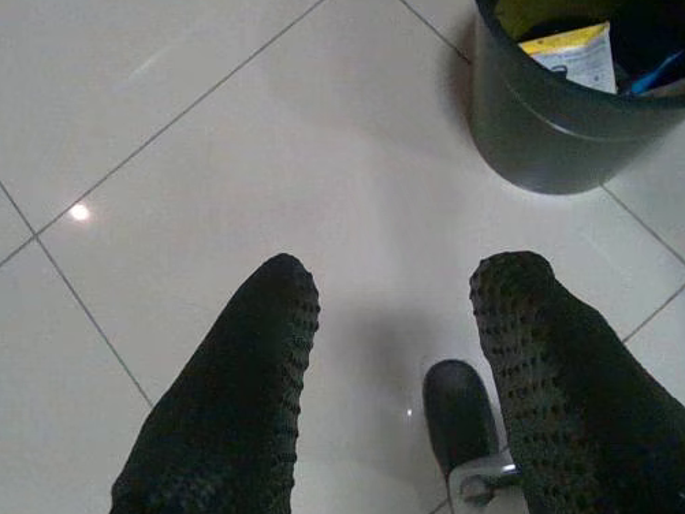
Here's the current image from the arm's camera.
Looking at this photo, is point (x=265, y=182) or point (x=272, y=369) farther from where the picture was taken?
point (x=265, y=182)
Work out how far point (x=527, y=58) is from the camera's viewpoint. Use m.
about 0.391 m
Can you estimate how far point (x=527, y=58) is from point (x=272, y=369)? Use m.
about 0.383 m
Could you tell me how far apart point (x=393, y=248) and point (x=402, y=32) really are? Use m.
about 0.280 m
What's the depth to point (x=402, y=32)? Use m.
about 0.692 m
What's the depth of point (x=393, y=248) in this frame? Use m.
about 0.643 m
Compute the depth of point (x=261, y=207) in camera coordinates. Use m.
about 0.673 m
